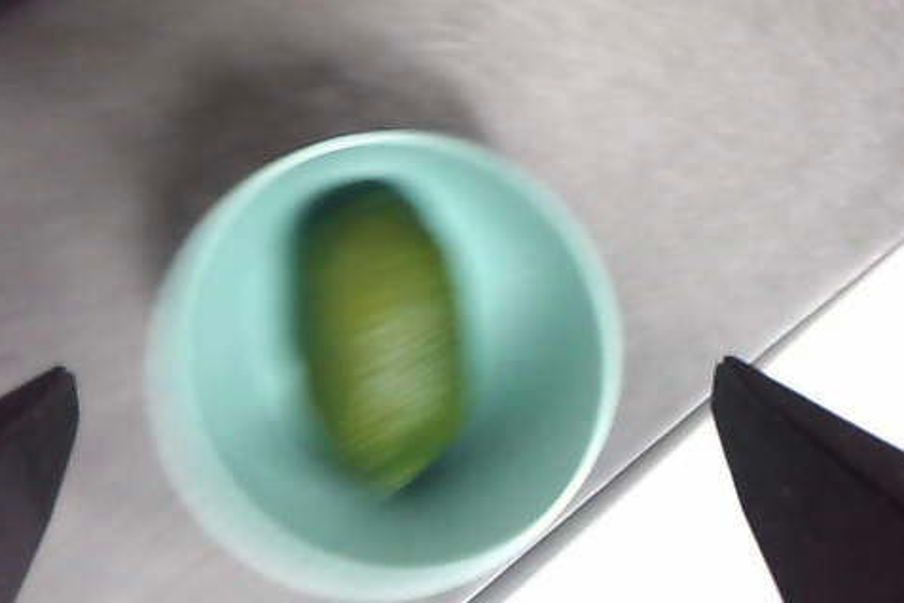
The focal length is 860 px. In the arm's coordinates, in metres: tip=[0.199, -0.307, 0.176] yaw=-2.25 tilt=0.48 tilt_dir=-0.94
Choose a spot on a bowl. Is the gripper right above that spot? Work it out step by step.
Bowl: at (256, 401)
Where the gripper would land: (350, 328)
Offset right in the picture ≈ -0.026 m
Offset up in the picture ≈ -0.021 m
Picture right, in the arm's axes = (cos(yaw), sin(yaw)) = (cos(-2.25), sin(-2.25)) = (-0.628, -0.778)
Picture up, in the arm's axes = (-sin(yaw), cos(yaw)) = (0.778, -0.628)
Move = offset right · picture right + offset up · picture up = -0.026 · (-0.628, -0.778) + (-0.021) · (0.778, -0.628) = (0.000, 0.033) m
New position = tip + move = (0.199, -0.307) + (0.000, 0.033) = (0.199, -0.274) m
Length of the move = √(0.000² + 0.033²) = 0.033 m
Lined up (within 0.02 m)? 0.033 ≥ 0.02, so no
